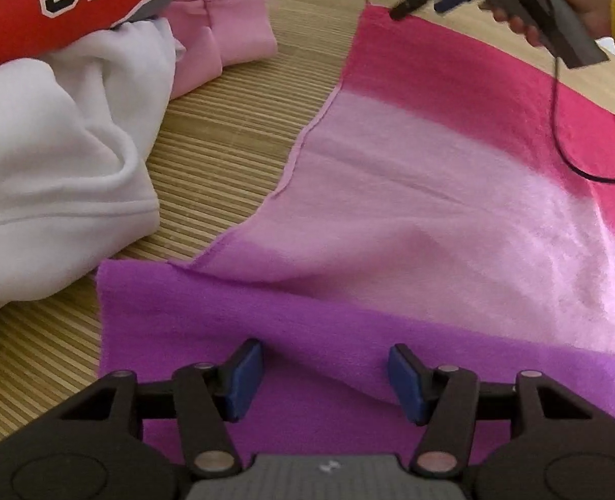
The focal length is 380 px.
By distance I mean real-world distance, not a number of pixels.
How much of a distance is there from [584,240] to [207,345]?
0.257m

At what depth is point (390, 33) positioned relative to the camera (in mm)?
327

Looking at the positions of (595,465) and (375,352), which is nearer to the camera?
(595,465)

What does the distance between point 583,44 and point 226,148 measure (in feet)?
1.012

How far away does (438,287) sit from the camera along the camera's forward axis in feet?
0.623

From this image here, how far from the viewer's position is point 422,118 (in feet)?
0.861

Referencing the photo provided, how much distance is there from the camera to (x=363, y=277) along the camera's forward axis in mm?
187

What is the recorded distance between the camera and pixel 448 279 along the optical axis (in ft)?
0.633

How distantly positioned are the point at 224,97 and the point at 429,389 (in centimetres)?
23.8

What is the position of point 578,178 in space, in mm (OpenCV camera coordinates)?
(226, -61, 256)

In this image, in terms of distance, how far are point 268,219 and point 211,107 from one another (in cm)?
10.9

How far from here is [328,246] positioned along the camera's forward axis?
0.614 ft

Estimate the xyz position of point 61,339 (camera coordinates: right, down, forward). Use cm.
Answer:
(-12.6, 4.5, 16.0)

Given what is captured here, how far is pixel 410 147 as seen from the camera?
244 millimetres

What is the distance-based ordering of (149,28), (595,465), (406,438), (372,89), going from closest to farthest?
(595,465) < (406,438) < (149,28) < (372,89)

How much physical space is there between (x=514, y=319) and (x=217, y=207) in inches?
6.94

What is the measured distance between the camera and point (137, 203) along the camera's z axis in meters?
0.172

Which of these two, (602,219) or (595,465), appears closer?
(595,465)

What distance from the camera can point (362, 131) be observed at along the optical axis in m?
0.246

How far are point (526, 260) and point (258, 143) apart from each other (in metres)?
0.183

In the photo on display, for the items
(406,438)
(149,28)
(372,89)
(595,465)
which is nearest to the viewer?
(595,465)

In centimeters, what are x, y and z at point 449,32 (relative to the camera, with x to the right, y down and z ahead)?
(15.4, -24.2, 35.0)
